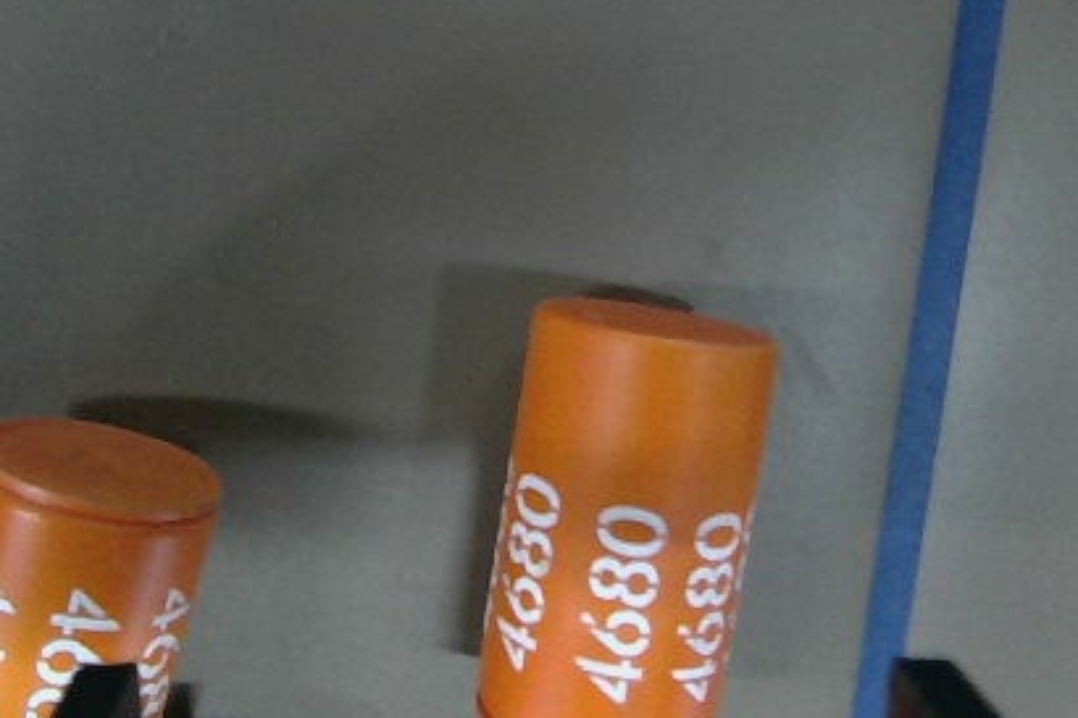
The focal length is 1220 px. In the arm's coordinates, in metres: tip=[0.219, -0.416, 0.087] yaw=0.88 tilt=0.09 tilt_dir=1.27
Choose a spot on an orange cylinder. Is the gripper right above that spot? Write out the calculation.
Orange cylinder: pixel (645, 401)
Where the gripper would land: (454, 487)
Error right in the picture ≈ 0.027 m
Error up in the picture ≈ 0.027 m
Picture right, in the arm's axes = (cos(yaw), sin(yaw)) = (cos(0.88), sin(0.88)) = (0.637, 0.771)
Picture up, in the arm's axes = (-sin(yaw), cos(yaw)) = (-0.771, 0.637)
Move = error right × picture right + error up × picture up = 0.027 × (0.637, 0.771) + 0.027 × (-0.771, 0.637) = (-0.004, 0.038) m
Goal = tip + move = (0.219, -0.416) + (-0.004, 0.038) = (0.215, -0.378) m
Distance to move = √((-0.004)² + 0.038²) = 0.038 m
Lined up (within 0.02 m)? 0.038 ≥ 0.02, so no
